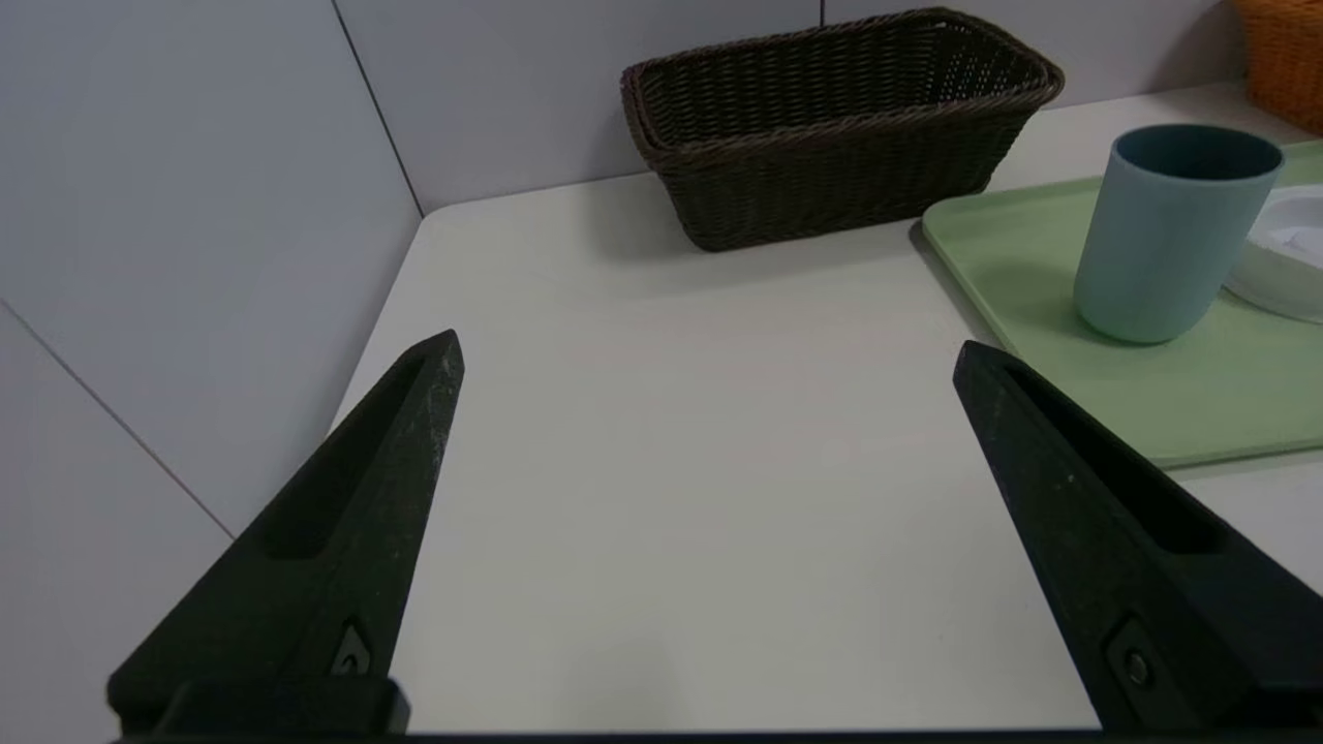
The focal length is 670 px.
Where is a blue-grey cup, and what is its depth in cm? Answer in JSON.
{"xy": [1182, 259], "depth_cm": 33.3}
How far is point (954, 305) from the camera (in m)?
0.43
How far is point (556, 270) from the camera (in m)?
0.54
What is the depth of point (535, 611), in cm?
31.2
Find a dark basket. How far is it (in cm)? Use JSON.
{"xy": [810, 130], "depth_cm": 43.5}
